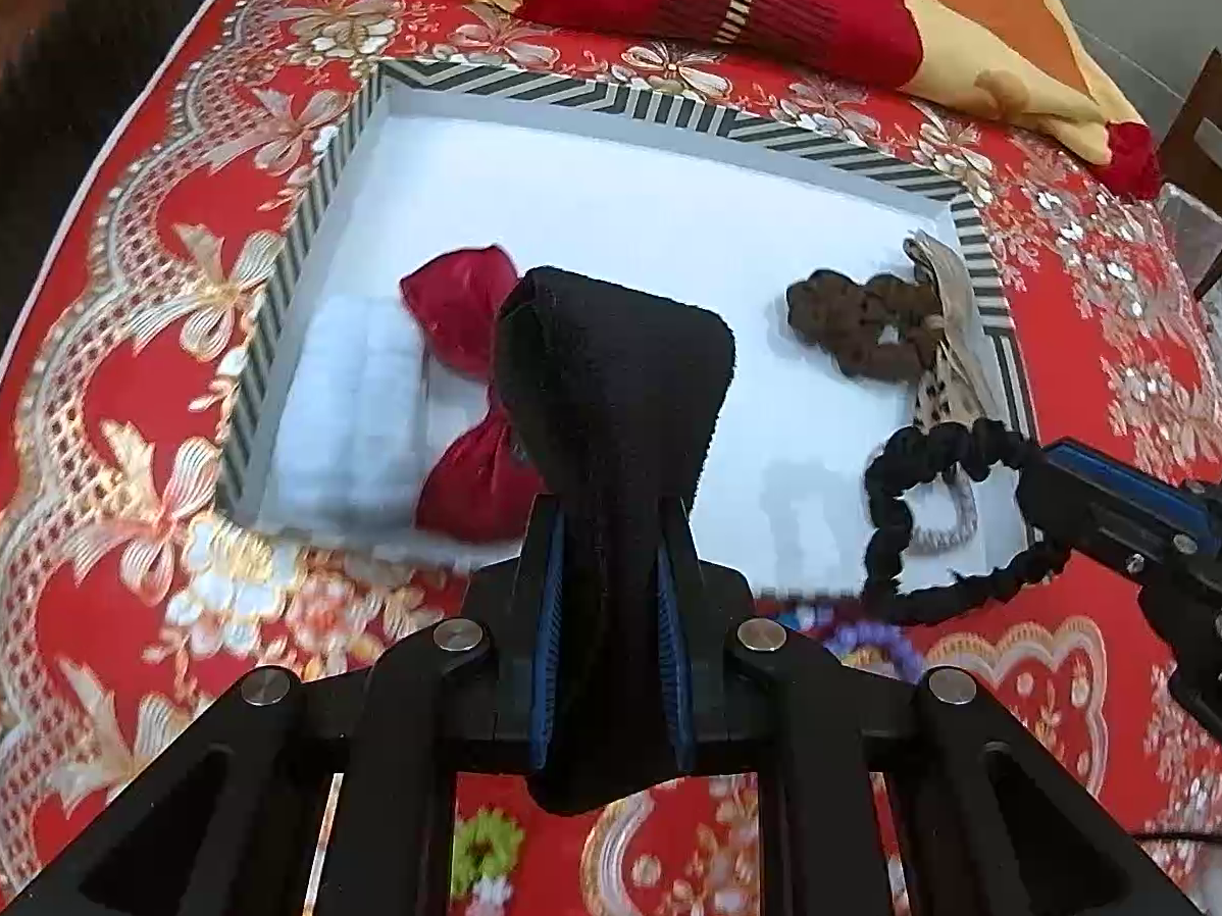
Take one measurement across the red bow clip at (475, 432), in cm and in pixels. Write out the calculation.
True size ≈ 10.7 cm
Edges: (464, 248), (482, 542)
Size in pixels = √((482 − 464)² + (542 − 248)²) = 295 px
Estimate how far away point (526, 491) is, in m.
0.211
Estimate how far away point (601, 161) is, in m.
0.306
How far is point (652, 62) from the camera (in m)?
0.356
